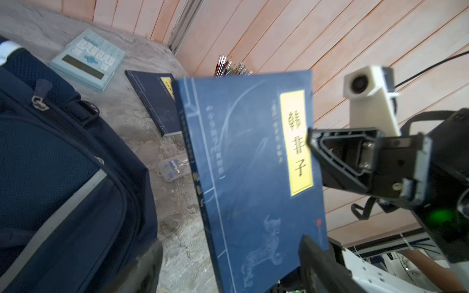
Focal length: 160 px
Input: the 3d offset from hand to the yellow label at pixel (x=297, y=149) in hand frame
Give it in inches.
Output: Right by 2.7 inches / up by 0.7 inches / forward by 3.2 inches
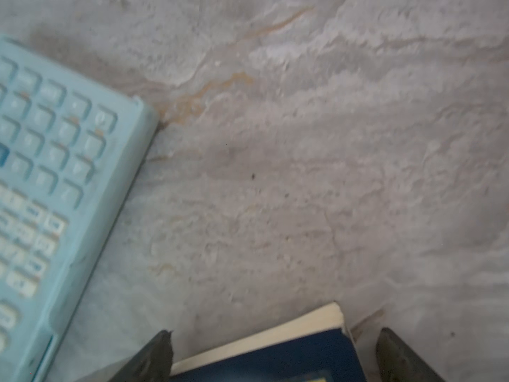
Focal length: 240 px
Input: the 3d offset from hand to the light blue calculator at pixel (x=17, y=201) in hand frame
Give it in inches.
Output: Left by 4.1 inches / up by 1.8 inches / forward by 1.1 inches
